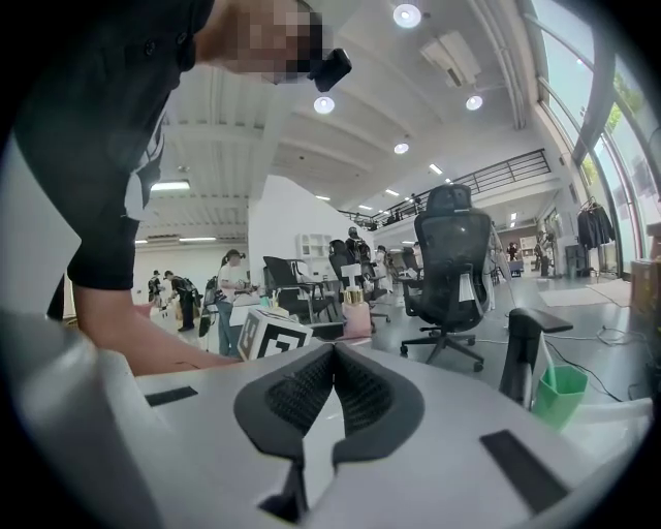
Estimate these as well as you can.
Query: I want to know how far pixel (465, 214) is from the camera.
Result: Approx. 29in
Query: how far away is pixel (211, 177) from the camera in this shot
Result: Approx. 73in
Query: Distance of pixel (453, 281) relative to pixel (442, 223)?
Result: Approx. 14in
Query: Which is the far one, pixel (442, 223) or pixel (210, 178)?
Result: Pixel (210, 178)
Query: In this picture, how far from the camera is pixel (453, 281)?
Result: Approx. 31in
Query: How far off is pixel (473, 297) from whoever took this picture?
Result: Approx. 29in
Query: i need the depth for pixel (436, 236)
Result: Approx. 32in
